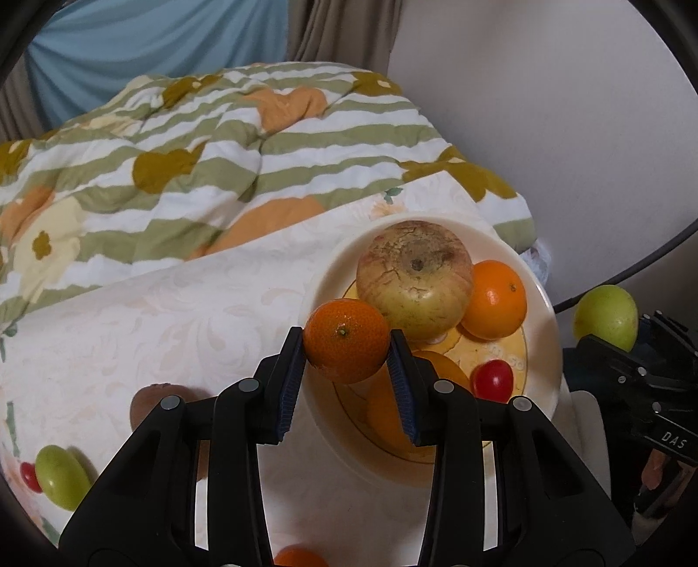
Suppose someone insists the mandarin at [345, 333] is not closer to the camera than the red fruit at [493, 378]. Are they wrong or right?
wrong

After spinning the image a full circle, would the red fruit at [493, 378] lie right or left of centre?
right

If the image were flipped so that up becomes down, which side of the red fruit at [493, 378] would the mandarin at [345, 333] be on, right or left?
left

If two balls were rolled at equal speed straight from the camera, one to the mandarin at [345, 333] and one to the red fruit at [493, 378], which object would be hit later, the mandarin at [345, 333] or the red fruit at [493, 378]?
the red fruit

